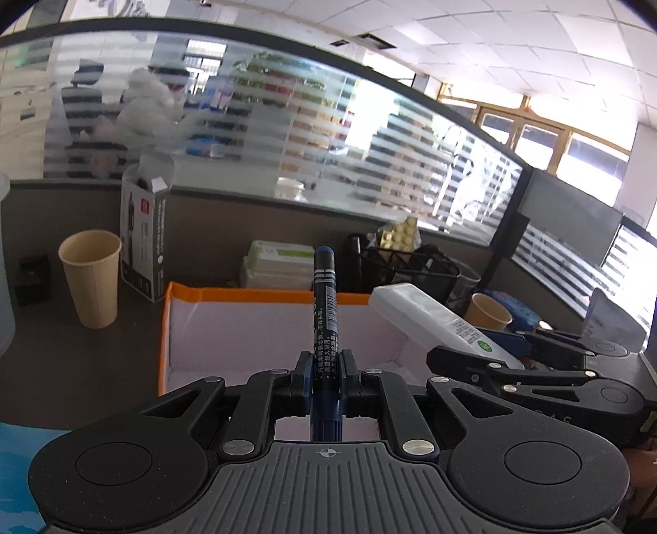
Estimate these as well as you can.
How far into the scene is the paper cup located at x=93, y=277, counting from the camera? (in meters) Number only.
0.238

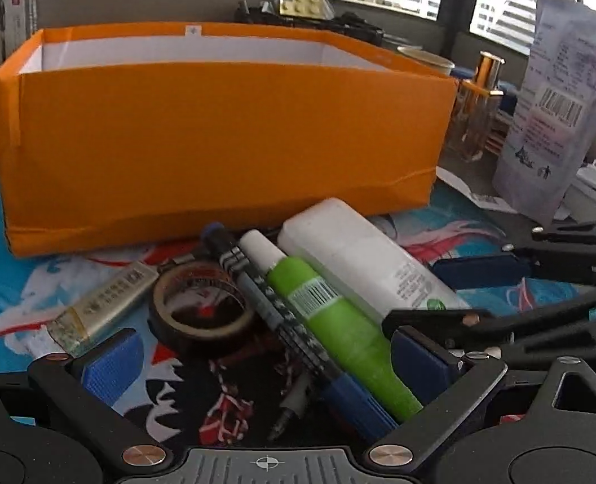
How far into the scene is the silver pouch located at x=105, y=304, counting from the camera? (in meters) Number only.
0.190

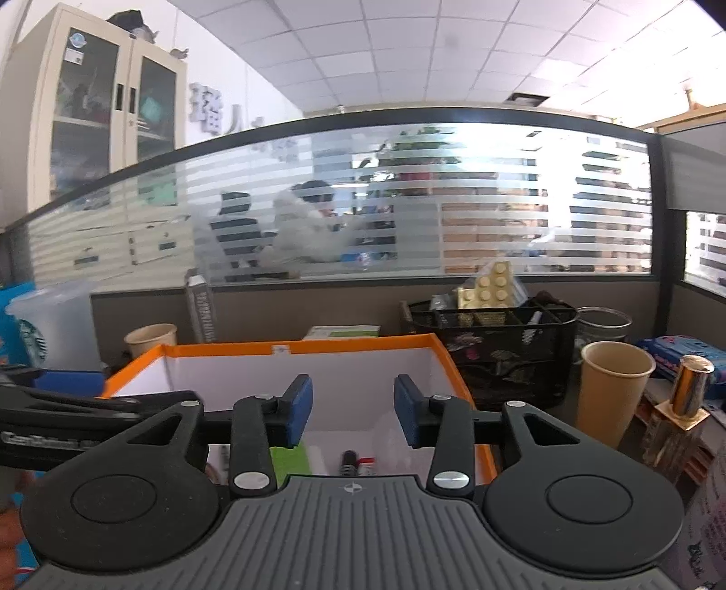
How far into the scene is the green tube located at x=287, y=459, counting from the camera? (in meters) Number only.
0.242

